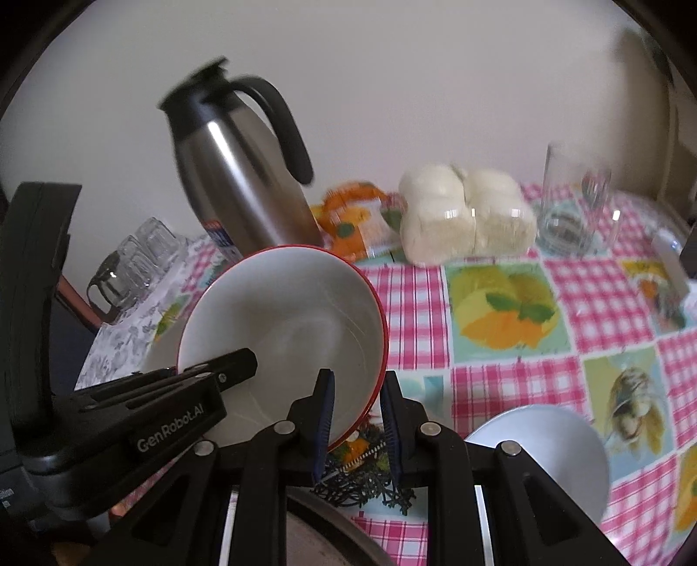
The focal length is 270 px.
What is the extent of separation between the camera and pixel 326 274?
15.1 cm

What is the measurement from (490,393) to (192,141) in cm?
35.0

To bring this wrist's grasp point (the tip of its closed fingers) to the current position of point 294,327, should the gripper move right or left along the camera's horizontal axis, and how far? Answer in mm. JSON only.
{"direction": "left", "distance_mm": 40}

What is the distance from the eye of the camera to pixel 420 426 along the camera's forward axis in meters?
0.079

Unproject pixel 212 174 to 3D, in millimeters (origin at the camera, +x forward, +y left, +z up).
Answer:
(214, 139, 131)

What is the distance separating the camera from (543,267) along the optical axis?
0.779 ft

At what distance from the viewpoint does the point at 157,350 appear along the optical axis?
231mm

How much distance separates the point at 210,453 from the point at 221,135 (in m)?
0.260

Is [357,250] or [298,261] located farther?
[357,250]

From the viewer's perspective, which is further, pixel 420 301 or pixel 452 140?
pixel 452 140

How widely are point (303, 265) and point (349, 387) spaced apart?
75 mm

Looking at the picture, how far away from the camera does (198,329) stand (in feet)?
0.454

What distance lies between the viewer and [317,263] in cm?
14.8

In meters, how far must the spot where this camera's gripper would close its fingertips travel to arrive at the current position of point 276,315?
0.074

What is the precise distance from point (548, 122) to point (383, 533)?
55.0cm

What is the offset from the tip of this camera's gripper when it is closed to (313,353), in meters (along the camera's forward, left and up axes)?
(0.041, 0.026, 0.007)

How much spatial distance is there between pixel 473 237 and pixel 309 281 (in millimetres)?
172

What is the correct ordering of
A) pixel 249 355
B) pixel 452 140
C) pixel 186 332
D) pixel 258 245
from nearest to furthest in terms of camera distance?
pixel 186 332
pixel 249 355
pixel 258 245
pixel 452 140

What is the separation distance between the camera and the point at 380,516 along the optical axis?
0.149 metres

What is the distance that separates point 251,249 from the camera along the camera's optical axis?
0.277 meters

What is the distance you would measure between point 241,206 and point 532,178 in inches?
17.57

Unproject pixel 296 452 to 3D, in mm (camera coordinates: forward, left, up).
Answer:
(71, 17, -44)

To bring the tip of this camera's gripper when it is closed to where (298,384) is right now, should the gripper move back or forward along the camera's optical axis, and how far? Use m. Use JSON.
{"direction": "forward", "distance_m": 0.033}

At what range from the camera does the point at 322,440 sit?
7.7cm

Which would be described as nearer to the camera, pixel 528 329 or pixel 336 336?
pixel 336 336

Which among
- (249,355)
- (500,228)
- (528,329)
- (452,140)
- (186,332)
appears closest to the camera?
(186,332)

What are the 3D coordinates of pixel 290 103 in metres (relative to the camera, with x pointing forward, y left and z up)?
(0.310, 0.095, 0.307)
